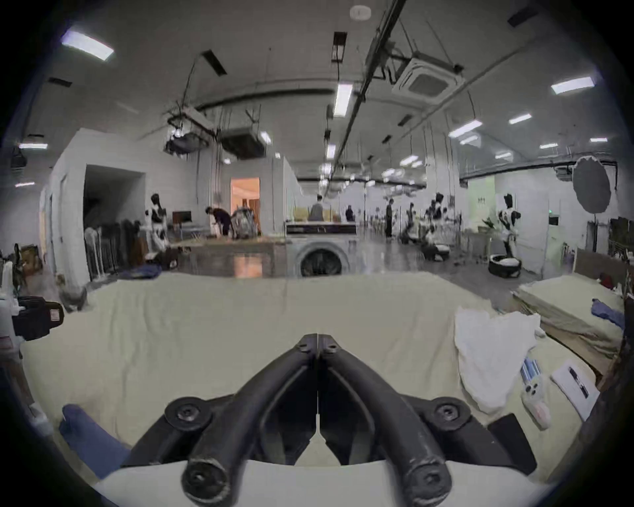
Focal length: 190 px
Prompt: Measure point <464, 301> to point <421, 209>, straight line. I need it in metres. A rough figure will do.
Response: Roughly 6.83 m in a straight line.

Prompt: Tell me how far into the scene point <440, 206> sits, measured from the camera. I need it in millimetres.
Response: 3530 mm, roughly.

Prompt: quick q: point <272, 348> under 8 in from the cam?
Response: nope

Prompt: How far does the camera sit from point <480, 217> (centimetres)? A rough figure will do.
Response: Roughly 351 cm from the viewpoint.

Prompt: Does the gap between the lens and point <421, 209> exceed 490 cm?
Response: yep

